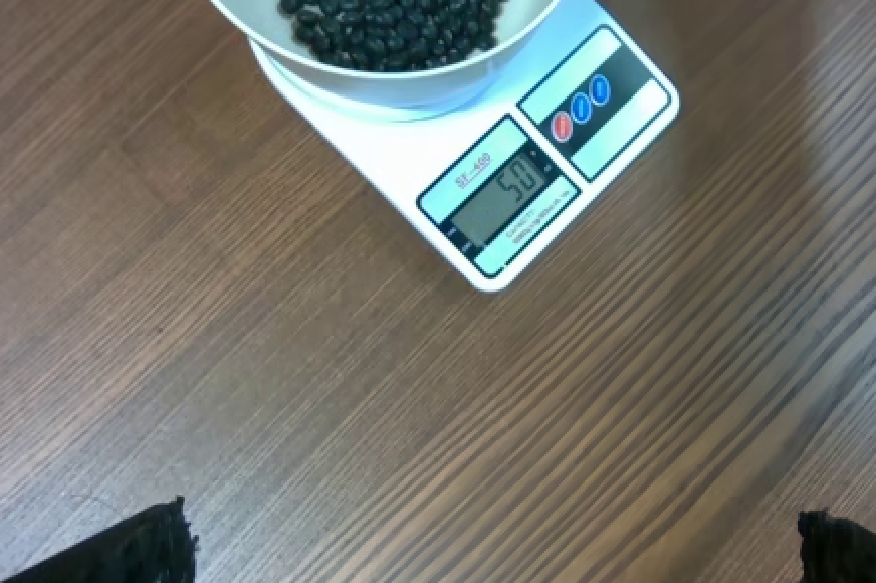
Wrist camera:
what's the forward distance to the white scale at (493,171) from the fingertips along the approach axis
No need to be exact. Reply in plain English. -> Around 25cm to go.
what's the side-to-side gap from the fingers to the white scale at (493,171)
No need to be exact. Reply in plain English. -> Probably 1cm left.
